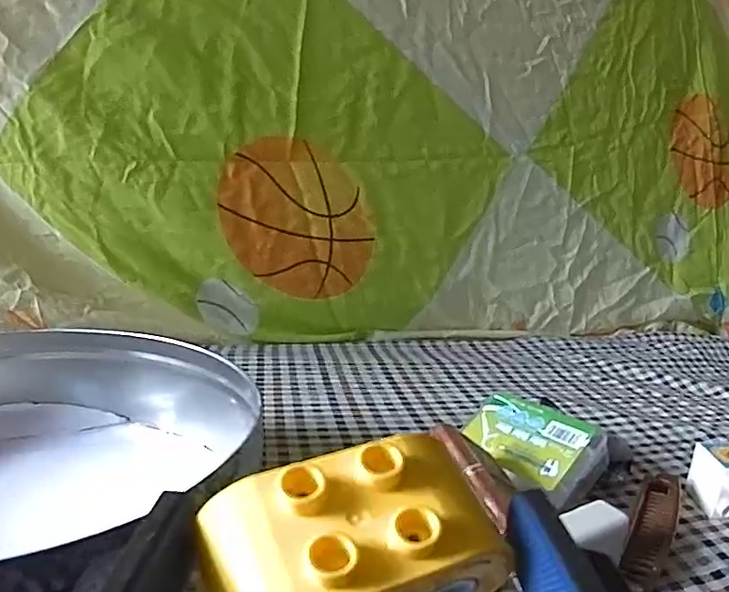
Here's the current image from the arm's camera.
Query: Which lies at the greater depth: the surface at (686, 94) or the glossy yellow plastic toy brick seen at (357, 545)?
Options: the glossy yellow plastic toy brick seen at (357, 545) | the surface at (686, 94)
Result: the surface at (686, 94)
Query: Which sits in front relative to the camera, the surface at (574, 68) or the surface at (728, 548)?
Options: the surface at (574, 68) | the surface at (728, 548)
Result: the surface at (728, 548)
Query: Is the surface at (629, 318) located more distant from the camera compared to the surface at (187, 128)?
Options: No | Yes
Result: Yes
